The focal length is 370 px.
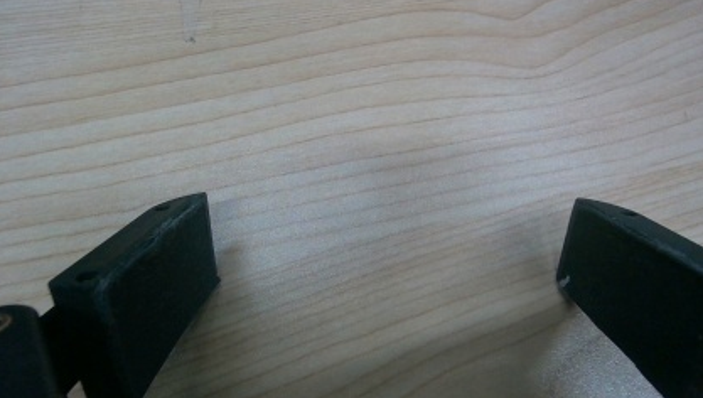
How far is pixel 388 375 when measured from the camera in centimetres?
9.0

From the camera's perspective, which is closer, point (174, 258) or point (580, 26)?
point (174, 258)

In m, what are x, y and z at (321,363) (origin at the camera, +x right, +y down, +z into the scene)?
(-0.008, 0.041, 0.091)

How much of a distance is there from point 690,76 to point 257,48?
153 millimetres

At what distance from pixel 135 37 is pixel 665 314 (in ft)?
0.558

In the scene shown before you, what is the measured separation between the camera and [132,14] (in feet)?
0.452

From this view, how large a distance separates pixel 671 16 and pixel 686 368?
142 mm

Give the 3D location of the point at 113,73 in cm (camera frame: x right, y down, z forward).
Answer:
(-8.3, -4.4, 12.7)

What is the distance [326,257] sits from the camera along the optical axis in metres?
0.102

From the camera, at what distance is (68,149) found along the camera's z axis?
0.376 ft

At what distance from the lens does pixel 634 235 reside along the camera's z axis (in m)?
0.068

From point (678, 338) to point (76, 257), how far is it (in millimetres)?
137

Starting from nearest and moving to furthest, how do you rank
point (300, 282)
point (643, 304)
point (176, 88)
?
point (643, 304), point (300, 282), point (176, 88)

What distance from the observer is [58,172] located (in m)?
0.111

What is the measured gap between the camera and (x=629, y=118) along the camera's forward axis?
120 mm

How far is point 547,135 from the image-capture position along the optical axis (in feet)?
0.385

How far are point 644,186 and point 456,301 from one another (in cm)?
7.1

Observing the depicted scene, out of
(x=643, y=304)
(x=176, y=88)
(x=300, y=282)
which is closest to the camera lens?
(x=643, y=304)

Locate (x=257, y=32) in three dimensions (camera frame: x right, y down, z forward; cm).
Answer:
(-3.5, -6.1, 13.4)

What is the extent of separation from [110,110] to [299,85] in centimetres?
6.3

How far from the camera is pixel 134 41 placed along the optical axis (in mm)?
132

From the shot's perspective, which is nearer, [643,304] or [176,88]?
[643,304]

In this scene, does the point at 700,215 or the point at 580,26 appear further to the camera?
the point at 580,26
